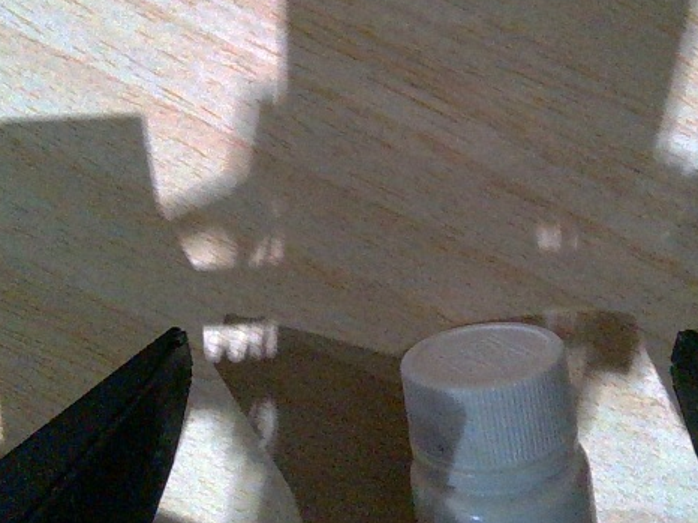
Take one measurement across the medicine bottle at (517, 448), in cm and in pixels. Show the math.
True span ≈ 2.8 cm
Edge pixels: (413, 458), (580, 443)
Span in the image = √((580 - 413)² + (458 - 443)²) = 168 px
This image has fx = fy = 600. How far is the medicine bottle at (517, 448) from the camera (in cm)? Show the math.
Depth = focal length × true span / span in the image = 600 × 2.8 / 168 = 10.0 cm
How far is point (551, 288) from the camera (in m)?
0.117
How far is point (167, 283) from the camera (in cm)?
11.4
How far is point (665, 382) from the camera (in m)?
0.121
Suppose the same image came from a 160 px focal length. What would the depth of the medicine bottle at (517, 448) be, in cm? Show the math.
Depth = focal length × true span / span in the image = 160 × 2.8 / 168 = 2.7 cm
